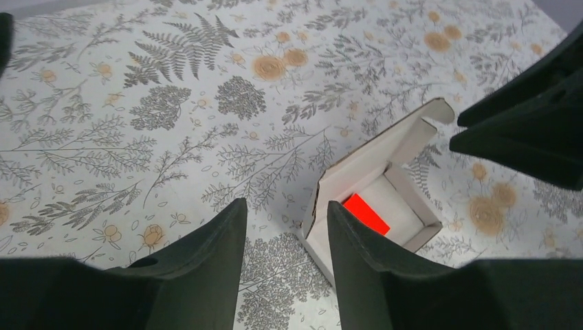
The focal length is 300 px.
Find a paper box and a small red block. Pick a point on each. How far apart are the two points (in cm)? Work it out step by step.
Paper box: at (418, 216), depth ~ 31.9 cm
Small red block: at (371, 218), depth ~ 30.0 cm
Offset across the image ~ 5.6 cm
Depth offset = 31.9 - 30.0 = 1.9 cm
Distance = sqrt(offset across the image**2 + depth offset**2) = sqrt(5.6**2 + 1.9**2) = 5.9 cm
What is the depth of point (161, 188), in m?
0.298
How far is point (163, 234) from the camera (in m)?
0.281
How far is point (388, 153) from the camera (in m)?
0.286
